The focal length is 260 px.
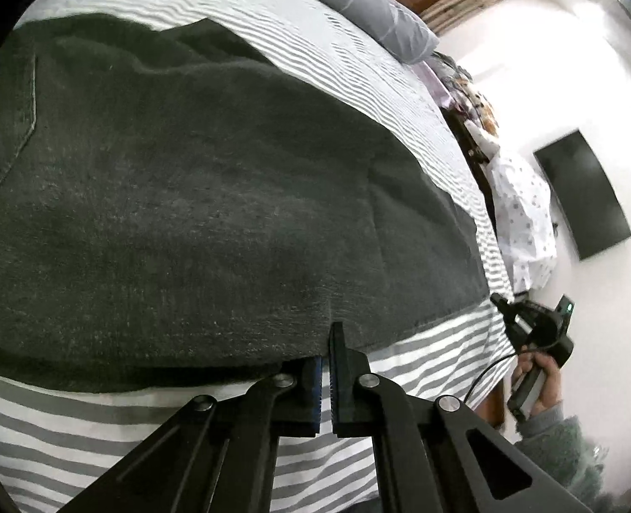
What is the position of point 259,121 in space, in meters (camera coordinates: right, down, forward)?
(-0.036, -0.086, 0.147)

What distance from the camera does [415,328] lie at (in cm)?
20.4

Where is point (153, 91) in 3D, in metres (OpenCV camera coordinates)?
(-0.091, -0.092, 0.102)

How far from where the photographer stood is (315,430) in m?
0.06

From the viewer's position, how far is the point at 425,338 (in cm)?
22.4

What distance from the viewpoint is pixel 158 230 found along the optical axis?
0.10 metres

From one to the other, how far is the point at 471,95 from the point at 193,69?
7.697 feet

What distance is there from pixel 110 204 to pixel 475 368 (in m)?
0.43

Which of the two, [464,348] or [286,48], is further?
[464,348]

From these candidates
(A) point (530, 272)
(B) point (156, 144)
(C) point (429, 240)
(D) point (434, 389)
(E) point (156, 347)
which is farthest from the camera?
(A) point (530, 272)

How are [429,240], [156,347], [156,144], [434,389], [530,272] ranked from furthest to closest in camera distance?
[530,272]
[429,240]
[434,389]
[156,144]
[156,347]

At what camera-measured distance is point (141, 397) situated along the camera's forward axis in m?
0.08

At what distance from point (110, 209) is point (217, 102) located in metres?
0.09

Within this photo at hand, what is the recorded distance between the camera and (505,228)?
129.2cm

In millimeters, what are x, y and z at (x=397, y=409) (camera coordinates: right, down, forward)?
(22, 42, 59)

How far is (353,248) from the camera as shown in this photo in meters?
0.17

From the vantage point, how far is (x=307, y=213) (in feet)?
0.51

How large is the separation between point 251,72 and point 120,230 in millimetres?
128

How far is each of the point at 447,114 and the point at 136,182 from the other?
7.345 feet

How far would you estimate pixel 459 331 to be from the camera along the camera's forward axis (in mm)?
277

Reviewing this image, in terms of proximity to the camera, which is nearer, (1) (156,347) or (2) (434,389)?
(1) (156,347)

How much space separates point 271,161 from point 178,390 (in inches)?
5.41

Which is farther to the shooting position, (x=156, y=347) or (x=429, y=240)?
(x=429, y=240)
